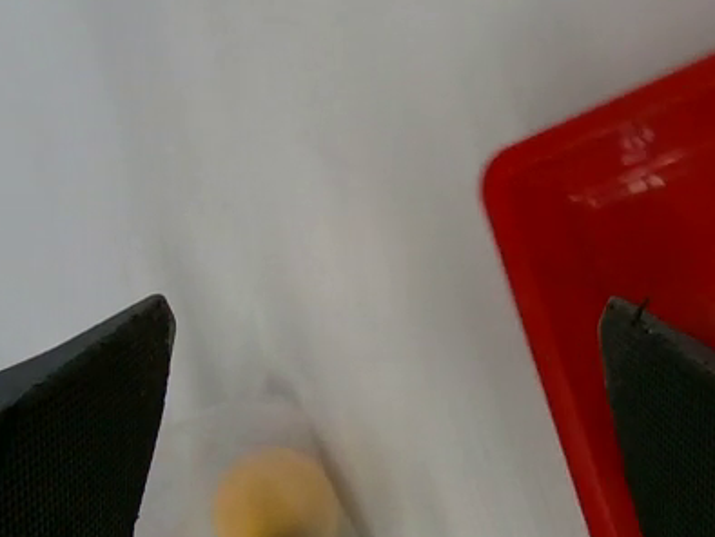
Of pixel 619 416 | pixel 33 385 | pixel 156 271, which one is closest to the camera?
pixel 33 385

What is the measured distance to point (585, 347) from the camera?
0.338 metres

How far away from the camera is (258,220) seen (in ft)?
1.645

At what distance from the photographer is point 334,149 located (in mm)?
468

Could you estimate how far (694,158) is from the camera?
1.113 ft

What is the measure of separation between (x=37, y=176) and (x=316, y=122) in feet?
0.995

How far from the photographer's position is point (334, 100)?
0.469 meters

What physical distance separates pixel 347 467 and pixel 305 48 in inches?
11.01

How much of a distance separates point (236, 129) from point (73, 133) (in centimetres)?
18.4

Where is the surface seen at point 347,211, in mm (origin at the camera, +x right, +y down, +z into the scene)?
(-6, -37, 461)

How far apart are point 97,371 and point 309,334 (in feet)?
1.166

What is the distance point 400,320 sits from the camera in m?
0.439

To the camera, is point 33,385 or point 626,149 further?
point 626,149

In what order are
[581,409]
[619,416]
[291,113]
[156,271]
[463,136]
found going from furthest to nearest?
[156,271]
[291,113]
[463,136]
[581,409]
[619,416]

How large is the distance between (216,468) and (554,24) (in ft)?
1.219

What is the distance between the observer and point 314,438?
1.542 feet

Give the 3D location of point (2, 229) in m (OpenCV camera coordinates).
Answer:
(-0.327, -0.036, 0.665)

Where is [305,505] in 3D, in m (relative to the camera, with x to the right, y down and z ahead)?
(-0.033, 0.151, 0.452)

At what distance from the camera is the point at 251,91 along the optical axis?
0.509 m

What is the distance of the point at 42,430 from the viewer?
10.0cm

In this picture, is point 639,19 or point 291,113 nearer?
point 639,19

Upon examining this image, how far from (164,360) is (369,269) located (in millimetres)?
305

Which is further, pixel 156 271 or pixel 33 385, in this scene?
pixel 156 271
